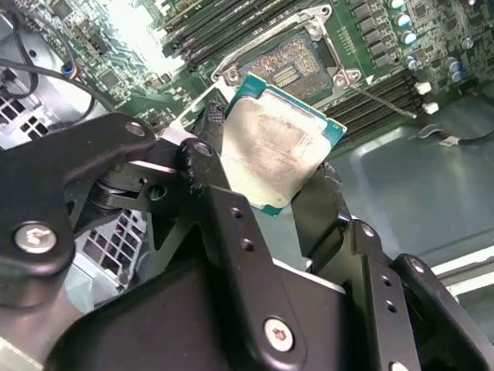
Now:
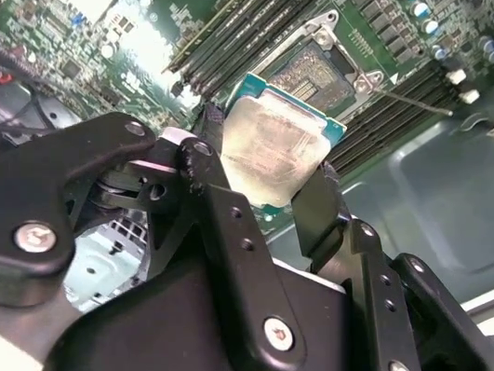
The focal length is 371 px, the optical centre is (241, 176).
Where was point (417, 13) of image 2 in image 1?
[400, 23]
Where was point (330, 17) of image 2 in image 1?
[324, 10]
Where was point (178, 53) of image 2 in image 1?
[175, 15]
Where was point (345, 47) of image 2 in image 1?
[332, 41]
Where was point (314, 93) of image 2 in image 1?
[296, 80]
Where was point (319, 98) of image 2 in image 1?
[300, 85]
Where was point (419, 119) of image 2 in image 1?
[383, 121]
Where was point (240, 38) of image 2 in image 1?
[237, 13]
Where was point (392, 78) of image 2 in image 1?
[367, 79]
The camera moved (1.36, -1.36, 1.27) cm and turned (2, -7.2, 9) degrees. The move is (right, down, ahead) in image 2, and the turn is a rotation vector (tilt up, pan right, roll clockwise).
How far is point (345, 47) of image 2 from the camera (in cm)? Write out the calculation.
Same point in image 1: (332, 41)
Lens distortion: small
Corrected for the turn = (332, 41) rotated by (-2, 7.2, -9) degrees = (359, 34)
Disparity in x = 359 - 345 = 14 px
Pixels from centre = 359 - 241 = 118 px
Depth = (focal length * move right - pixels from centre * move ahead) / disparity = (371 * 1.36 - 118 * 1.27) / 14 = (504.56 - 149.86) / 14 = 354.7 / 14 = 25.3 cm
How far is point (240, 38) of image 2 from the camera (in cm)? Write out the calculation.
Same point in image 1: (237, 13)
Lens distortion: small
Corrected for the turn = (237, 13) rotated by (-2, 7.2, -9) degrees = (259, 27)
Disparity in x = 259 - 240 = 19 px
Pixels from centre = 259 - 241 = 18 px
Depth = (focal length * move right - pixels from centre * move ahead) / disparity = (371 * 1.36 - 18 * 1.27) / 19 = (504.56 - 22.86) / 19 = 481.7 / 19 = 25.4 cm
